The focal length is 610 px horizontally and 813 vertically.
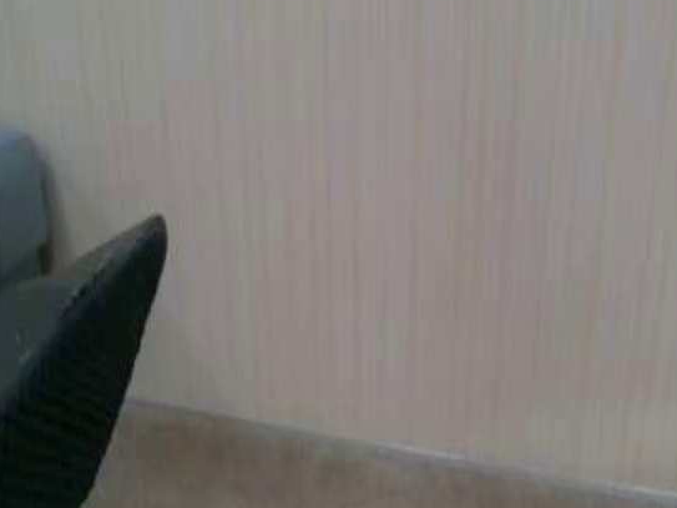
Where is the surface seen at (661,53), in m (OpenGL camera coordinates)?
(0.282, 0.131, -0.503)

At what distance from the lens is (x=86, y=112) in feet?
2.257

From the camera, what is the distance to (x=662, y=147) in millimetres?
530

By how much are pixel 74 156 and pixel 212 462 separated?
311 millimetres

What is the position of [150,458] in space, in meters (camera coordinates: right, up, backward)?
(-0.220, -0.180, -0.737)

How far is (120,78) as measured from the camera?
2.168 ft

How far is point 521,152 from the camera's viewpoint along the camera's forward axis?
0.567 metres

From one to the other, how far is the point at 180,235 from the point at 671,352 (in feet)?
1.766

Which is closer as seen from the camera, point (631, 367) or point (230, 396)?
point (631, 367)

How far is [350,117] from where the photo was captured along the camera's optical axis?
1.978 ft

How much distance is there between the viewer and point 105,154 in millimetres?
701

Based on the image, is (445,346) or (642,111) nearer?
(642,111)

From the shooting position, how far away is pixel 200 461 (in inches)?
29.00

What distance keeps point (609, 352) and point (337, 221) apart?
0.301 m

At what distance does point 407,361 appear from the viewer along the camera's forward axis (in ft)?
2.243

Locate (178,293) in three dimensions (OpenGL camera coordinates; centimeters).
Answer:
(-18.9, -3.5, -74.0)

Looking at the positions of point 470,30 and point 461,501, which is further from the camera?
point 461,501

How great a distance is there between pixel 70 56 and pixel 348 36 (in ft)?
1.036

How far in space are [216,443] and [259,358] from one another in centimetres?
9.8

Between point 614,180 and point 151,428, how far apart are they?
22.86 inches

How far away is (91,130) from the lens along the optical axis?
2.278ft
